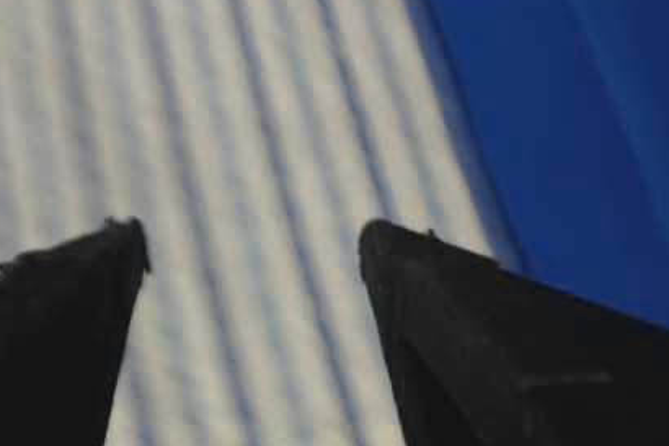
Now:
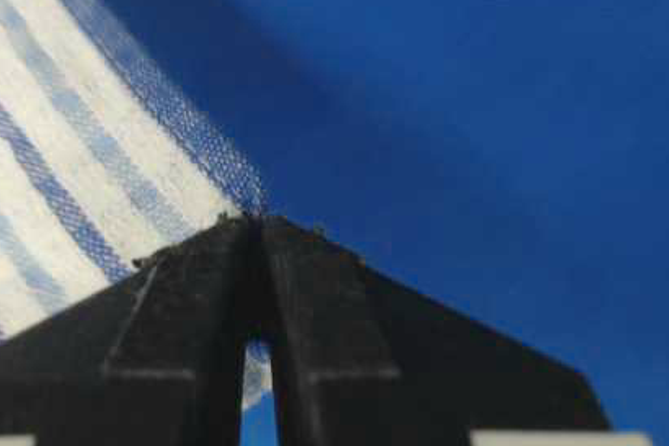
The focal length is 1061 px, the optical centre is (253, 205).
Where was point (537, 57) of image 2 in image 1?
out of view
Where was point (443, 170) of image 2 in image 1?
out of view
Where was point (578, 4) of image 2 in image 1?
out of view
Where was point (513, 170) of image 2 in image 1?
out of view
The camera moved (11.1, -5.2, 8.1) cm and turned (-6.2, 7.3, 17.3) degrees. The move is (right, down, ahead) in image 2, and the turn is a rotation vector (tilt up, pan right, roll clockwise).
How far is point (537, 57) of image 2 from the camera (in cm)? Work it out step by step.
Same point in image 1: out of view, so can't triangulate
Estimated depth ~ 24.4 cm
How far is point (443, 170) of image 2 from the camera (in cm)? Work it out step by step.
Same point in image 1: out of view, so can't triangulate
Estimated depth ~ 23.9 cm
